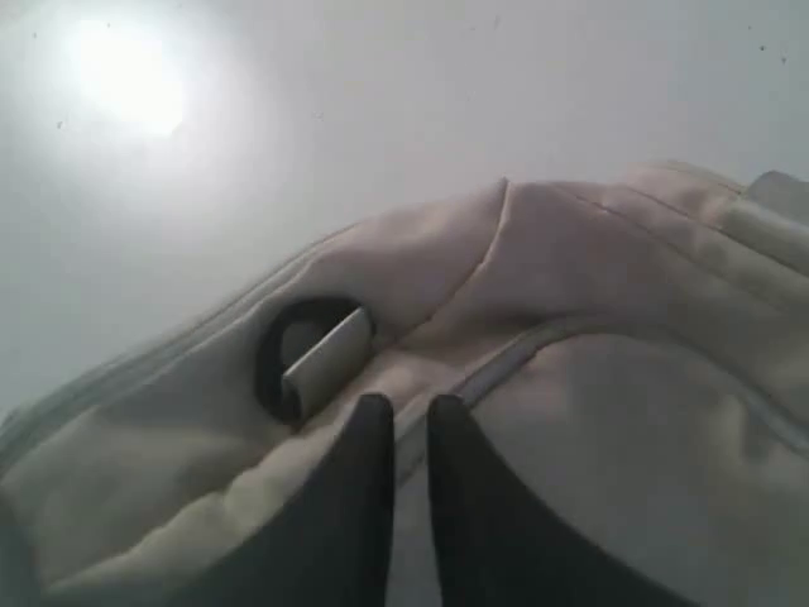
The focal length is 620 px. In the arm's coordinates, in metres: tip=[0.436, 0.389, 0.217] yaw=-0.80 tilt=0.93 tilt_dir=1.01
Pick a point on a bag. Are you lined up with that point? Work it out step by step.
Bag: pixel (616, 329)
Where the gripper would land if lowered straight down: (529, 572)
Error right in the picture ≈ 0.048 m
Error up in the picture ≈ 0.064 m
Picture right, in the arm's axes = (cos(yaw), sin(yaw)) = (cos(-0.80), sin(-0.80)) = (0.697, -0.717)
Picture up, in the arm's axes = (-sin(yaw), cos(yaw)) = (0.717, 0.697)
Move = error right × picture right + error up × picture up = 0.048 × (0.697, -0.717) + 0.064 × (0.717, 0.697) = (0.079, 0.010) m
Goal = tip + move = (0.436, 0.389) + (0.079, 0.010) = (0.515, 0.399) m
Length of the move = √(0.079² + 0.010²) = 0.080 m
Lined up (within 0.02 m)? 0.080 ≥ 0.02, so no
